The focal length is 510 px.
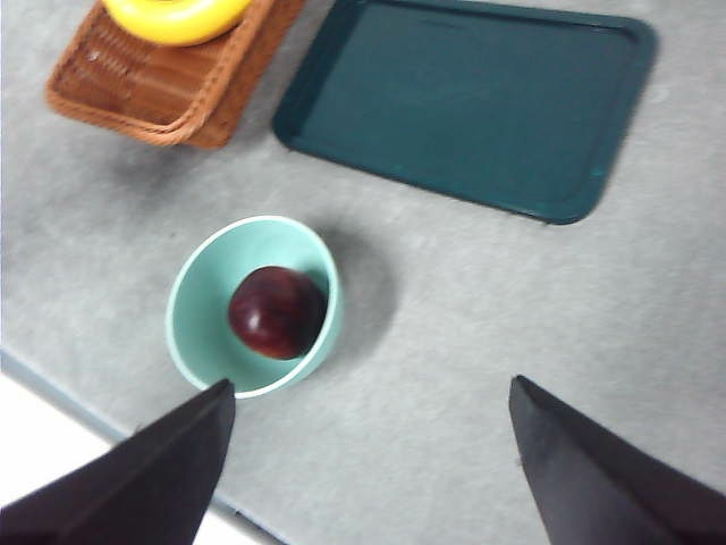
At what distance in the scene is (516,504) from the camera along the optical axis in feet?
0.953

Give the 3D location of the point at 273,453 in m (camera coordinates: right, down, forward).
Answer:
(-0.066, 0.123, 0.345)

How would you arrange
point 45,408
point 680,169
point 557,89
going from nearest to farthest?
point 680,169 → point 557,89 → point 45,408

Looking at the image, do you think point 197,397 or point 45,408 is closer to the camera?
point 197,397

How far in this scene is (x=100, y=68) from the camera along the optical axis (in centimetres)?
47.9

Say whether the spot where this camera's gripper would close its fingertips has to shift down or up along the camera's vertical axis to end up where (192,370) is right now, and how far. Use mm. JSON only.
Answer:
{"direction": "down", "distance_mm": 28}

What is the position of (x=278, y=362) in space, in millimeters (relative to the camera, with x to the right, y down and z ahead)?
(-64, 63, 352)

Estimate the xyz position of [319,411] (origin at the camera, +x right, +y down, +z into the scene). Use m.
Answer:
(-0.035, 0.095, 0.345)

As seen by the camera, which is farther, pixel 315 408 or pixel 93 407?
pixel 93 407

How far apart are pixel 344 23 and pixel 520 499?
39.7cm

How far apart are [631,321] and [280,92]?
1.097 feet

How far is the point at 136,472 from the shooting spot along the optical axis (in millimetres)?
81

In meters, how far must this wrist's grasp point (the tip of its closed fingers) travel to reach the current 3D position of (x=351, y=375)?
0.228

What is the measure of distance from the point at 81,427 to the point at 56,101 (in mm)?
278

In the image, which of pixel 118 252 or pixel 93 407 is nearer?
pixel 93 407

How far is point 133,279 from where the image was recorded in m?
0.434

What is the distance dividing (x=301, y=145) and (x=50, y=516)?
0.375 meters

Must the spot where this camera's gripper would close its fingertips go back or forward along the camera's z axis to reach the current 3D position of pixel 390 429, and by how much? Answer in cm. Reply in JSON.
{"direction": "forward", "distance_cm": 20.3}

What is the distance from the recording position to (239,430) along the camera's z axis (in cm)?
35.8

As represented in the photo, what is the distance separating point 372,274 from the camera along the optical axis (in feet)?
1.203

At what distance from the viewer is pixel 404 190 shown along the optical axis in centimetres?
38.1

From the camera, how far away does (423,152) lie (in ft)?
1.255

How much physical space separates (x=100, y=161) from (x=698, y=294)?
19.91 inches

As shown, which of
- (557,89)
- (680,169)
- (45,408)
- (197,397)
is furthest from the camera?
(45,408)

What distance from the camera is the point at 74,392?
413 mm

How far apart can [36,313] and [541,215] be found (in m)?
0.430

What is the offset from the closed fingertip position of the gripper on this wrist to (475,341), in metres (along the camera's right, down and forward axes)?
(0.066, 0.015, 0.205)
